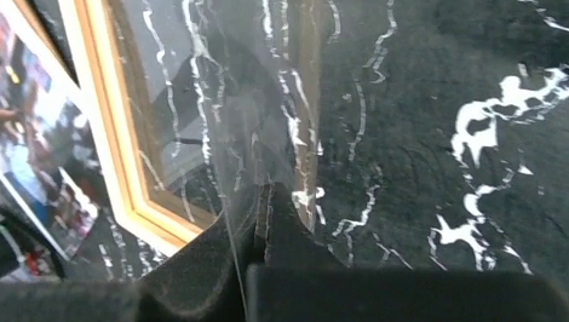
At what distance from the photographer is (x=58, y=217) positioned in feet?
1.778

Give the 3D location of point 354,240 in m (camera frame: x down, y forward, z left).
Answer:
(0.040, 0.269, -0.035)

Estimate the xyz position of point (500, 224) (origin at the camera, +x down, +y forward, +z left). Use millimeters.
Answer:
(25, 208, -85)

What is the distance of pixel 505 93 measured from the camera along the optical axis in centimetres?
18.2

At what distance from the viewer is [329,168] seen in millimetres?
256

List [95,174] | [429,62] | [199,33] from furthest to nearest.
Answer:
[95,174], [199,33], [429,62]

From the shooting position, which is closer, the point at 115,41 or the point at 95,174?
the point at 115,41

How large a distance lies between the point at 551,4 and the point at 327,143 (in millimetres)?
117

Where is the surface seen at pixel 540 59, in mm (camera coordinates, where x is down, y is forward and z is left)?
(-33, 168, -84)

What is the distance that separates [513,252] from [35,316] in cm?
20.9

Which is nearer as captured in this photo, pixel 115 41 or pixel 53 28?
pixel 115 41

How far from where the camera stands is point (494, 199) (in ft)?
0.671

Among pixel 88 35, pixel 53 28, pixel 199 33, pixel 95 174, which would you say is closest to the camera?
pixel 199 33

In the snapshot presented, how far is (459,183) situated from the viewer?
0.212 metres

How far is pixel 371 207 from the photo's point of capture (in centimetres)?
25.0

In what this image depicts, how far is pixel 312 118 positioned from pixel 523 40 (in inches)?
4.07

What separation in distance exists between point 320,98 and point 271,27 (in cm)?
3.9

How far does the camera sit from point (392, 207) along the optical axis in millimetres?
241

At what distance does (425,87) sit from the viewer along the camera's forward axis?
0.659 ft

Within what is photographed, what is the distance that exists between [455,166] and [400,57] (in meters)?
0.049

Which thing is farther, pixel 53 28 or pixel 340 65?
pixel 53 28

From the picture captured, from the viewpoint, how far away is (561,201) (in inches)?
7.36

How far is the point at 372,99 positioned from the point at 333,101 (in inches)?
0.81
